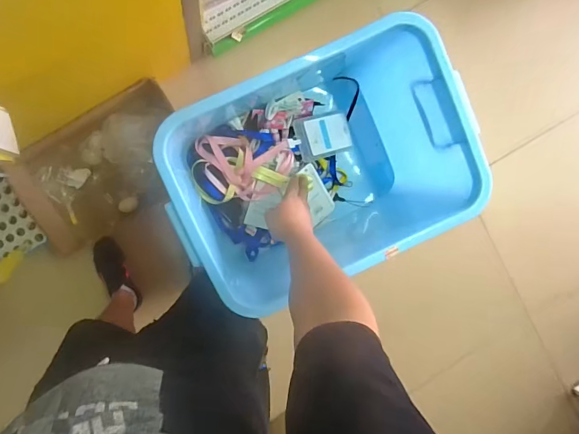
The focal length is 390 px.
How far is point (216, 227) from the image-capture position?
31.29 inches

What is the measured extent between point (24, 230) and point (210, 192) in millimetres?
688

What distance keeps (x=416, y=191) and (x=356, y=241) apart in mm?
176

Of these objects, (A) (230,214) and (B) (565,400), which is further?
(B) (565,400)

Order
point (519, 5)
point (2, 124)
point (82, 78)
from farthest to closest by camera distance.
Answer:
point (519, 5), point (82, 78), point (2, 124)

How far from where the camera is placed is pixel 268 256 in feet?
2.797

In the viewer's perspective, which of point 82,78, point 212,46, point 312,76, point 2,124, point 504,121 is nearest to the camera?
point 2,124

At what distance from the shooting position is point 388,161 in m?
0.890

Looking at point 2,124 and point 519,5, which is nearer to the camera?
point 2,124

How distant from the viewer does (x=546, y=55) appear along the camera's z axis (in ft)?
5.113

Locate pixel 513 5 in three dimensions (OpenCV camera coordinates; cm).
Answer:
(78.9, -76.5, 149.2)

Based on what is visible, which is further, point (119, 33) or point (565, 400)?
point (565, 400)

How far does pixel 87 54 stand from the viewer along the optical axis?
85.6 cm

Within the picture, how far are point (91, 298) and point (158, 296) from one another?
810mm

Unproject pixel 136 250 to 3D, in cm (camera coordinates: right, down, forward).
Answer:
(-51.4, 11.1, 124.7)

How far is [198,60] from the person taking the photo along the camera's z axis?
118.6 cm

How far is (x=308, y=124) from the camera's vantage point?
32.07 inches

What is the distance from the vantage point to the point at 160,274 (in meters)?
1.260

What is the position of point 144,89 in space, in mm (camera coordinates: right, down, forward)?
(-437, -386, 1110)

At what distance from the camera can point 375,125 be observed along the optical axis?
0.872 m

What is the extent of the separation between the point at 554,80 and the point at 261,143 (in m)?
1.373

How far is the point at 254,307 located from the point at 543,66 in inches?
61.48

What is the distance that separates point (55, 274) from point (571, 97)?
2.218m
